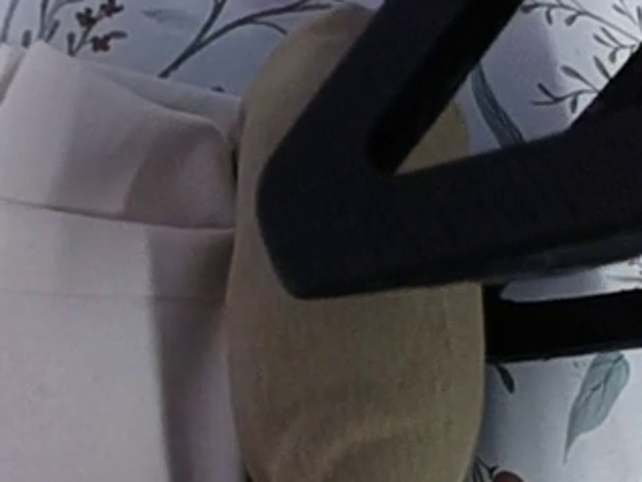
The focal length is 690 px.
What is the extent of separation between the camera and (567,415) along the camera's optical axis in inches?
5.47

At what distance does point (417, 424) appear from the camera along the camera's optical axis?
0.279 ft

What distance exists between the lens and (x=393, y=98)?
0.07 meters

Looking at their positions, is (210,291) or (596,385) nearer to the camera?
(210,291)

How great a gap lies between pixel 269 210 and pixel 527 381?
0.274 ft

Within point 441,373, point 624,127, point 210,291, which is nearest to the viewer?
point 624,127

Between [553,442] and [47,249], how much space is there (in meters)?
0.10

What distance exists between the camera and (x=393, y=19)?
0.237 ft

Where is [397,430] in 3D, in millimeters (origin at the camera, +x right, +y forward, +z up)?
(9, 84, -24)

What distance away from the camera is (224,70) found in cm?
13.0

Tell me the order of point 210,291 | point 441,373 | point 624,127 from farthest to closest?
point 210,291, point 441,373, point 624,127

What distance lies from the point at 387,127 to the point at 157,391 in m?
0.06

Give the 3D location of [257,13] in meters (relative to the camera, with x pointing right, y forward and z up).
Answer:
(-0.014, 0.137, 0.047)

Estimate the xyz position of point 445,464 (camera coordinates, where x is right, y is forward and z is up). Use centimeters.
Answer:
(1.6, 8.5, -2.9)

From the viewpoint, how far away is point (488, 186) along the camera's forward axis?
63 millimetres

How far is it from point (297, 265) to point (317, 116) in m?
0.02

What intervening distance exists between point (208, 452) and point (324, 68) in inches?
2.39

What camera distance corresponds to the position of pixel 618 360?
15.0 cm

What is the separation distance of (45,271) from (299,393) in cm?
4.4

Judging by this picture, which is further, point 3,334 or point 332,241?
point 3,334

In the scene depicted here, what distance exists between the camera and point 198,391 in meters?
0.11

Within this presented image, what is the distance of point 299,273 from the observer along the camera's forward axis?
2.93 inches
